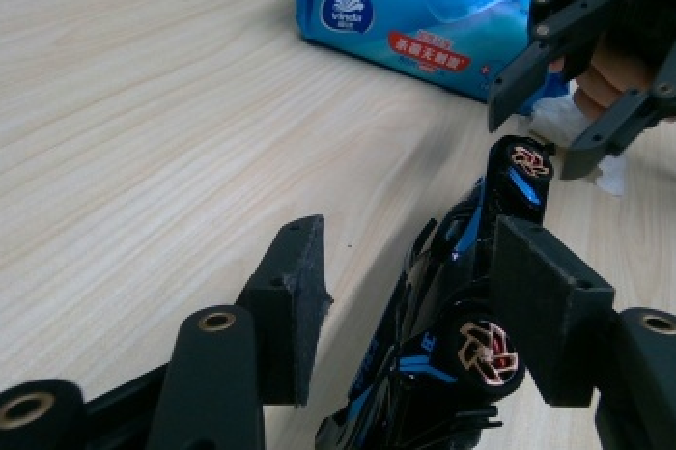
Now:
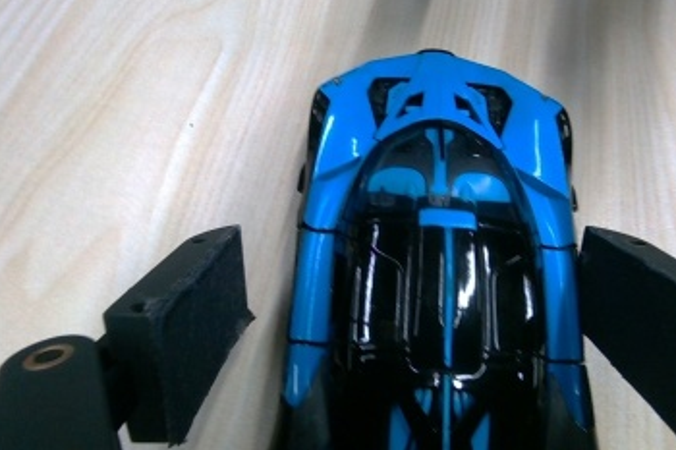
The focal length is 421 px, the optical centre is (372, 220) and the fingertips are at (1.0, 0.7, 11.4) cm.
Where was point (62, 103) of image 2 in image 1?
[305, 150]
